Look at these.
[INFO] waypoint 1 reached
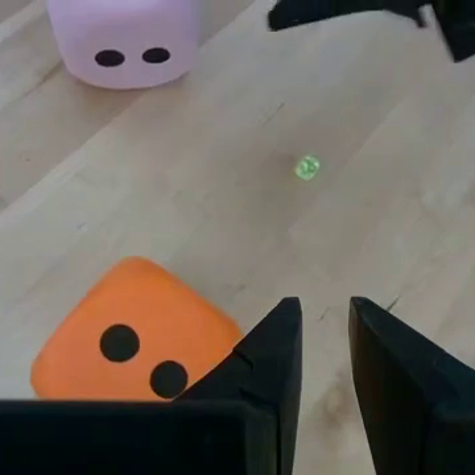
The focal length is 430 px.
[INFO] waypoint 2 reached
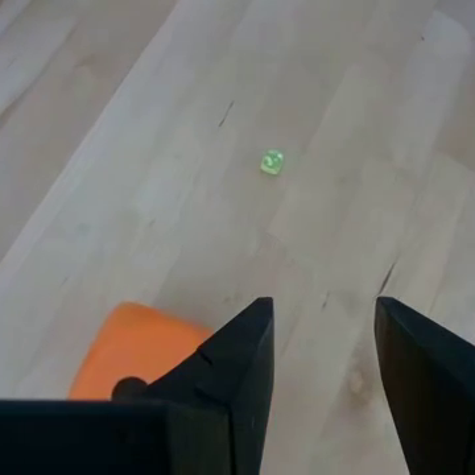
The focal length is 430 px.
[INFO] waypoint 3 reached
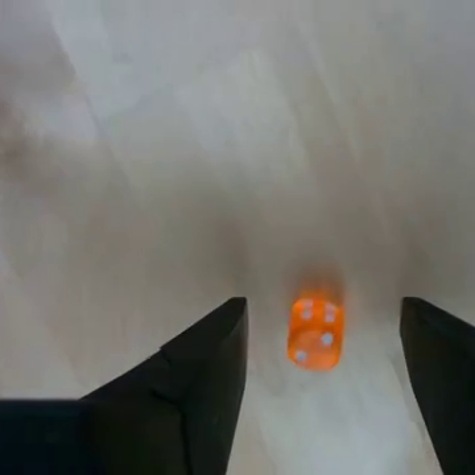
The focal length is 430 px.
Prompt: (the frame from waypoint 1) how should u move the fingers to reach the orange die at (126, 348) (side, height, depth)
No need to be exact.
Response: Move 3 in to the left, 2 in down and 3 in forward.

